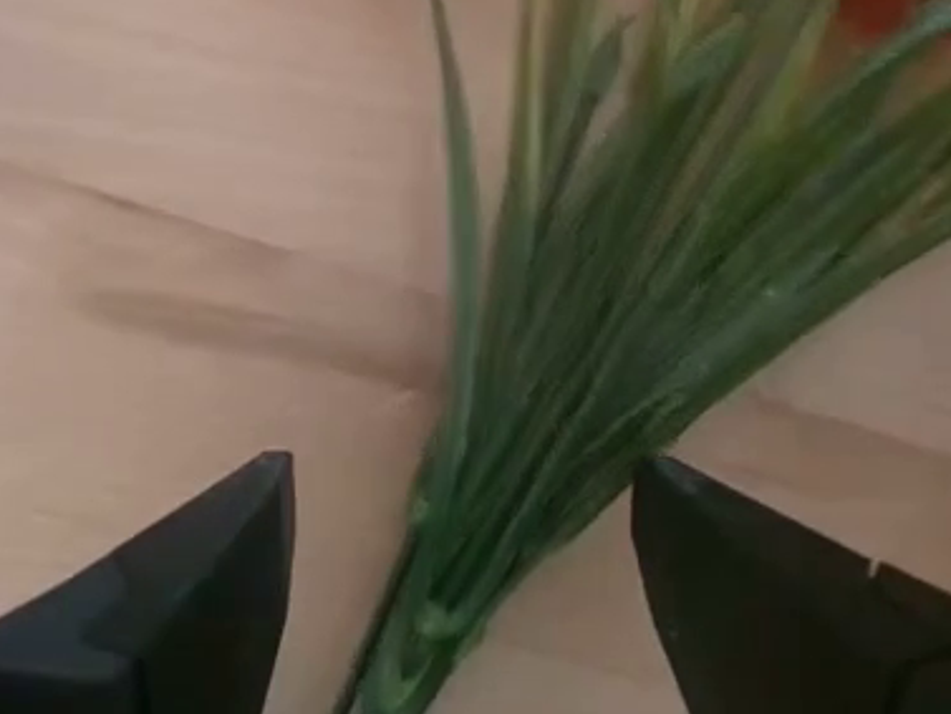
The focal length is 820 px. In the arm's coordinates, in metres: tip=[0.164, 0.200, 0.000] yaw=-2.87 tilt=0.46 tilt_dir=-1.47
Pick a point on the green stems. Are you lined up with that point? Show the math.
Green stems: at (599, 321)
Spot straight below the gripper: (464, 474)
Error right in the picture ≈ 0.019 m
Error up in the picture ≈ 0.022 m
Picture right, in the arm's axes = (cos(yaw), sin(yaw)) = (cos(-2.87), sin(-2.87)) = (-0.963, -0.268)
Picture up, in the arm's axes = (-sin(yaw), cos(yaw)) = (0.268, -0.963)
Move = error right × picture right + error up × picture up = 0.019 × (-0.963, -0.268) + 0.022 × (0.268, -0.963) = (-0.012, -0.026) m
New position = tip + move = (0.164, 0.200) + (-0.012, -0.026) = (0.152, 0.174) m
Distance to move = √((-0.012)² + (-0.026)²) = 0.029 m
Lined up (within 0.02 m)? 0.029 ≥ 0.02, so no
